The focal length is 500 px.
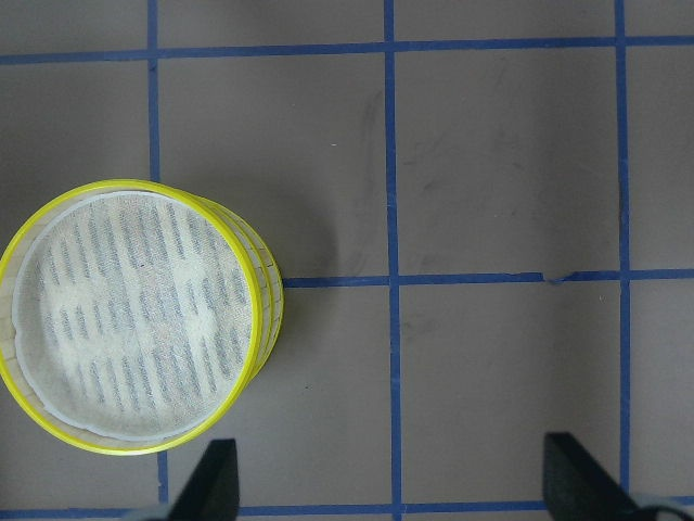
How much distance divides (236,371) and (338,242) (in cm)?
16.6

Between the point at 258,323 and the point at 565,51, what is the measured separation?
40.9 cm

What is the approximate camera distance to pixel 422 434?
1.712 ft

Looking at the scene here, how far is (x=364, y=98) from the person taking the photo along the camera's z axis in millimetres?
513

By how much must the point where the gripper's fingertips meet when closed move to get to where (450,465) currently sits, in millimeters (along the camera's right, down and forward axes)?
(91, 157, 363)

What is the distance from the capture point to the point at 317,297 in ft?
1.701

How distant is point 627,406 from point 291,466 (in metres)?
0.355

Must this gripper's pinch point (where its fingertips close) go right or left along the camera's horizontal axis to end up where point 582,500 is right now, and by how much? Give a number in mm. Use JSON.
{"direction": "right", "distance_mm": 45}

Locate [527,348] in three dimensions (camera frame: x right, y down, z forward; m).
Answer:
(0.180, 0.095, 0.518)

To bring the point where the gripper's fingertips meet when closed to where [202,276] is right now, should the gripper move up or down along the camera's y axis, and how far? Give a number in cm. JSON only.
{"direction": "up", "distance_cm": 4.4}

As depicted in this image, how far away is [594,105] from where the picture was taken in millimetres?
511

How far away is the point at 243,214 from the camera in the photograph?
1.694ft

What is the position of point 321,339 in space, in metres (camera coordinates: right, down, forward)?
(-0.033, 0.085, 0.520)

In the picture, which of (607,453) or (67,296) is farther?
(607,453)

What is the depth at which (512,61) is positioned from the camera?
0.511m

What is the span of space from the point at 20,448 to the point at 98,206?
11.89 inches

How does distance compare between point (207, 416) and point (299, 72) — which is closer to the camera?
point (207, 416)

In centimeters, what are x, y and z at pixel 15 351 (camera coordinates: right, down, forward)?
(-28.9, 8.0, 42.7)

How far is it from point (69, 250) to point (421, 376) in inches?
13.77

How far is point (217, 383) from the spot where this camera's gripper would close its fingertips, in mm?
307

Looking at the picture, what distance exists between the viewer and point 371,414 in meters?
0.522

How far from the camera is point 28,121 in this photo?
1.691 ft

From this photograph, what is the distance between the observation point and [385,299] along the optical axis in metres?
0.518

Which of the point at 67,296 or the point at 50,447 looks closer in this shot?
the point at 67,296

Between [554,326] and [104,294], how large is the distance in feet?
1.422
